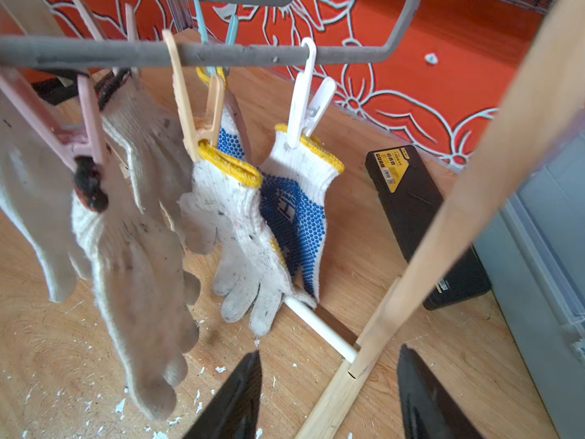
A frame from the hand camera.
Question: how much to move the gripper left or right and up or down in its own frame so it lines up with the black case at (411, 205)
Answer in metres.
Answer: 0.119 right; 0.086 down

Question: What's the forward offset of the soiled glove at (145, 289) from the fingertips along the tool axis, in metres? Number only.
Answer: 0.073

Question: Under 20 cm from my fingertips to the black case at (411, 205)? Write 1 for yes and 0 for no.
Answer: 0

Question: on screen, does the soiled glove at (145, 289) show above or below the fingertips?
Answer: above

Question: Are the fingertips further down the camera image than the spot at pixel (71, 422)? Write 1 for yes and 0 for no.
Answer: 0

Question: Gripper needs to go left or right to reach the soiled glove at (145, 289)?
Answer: left

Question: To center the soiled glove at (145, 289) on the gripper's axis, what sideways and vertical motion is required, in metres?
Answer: 0.121 left; 0.034 down

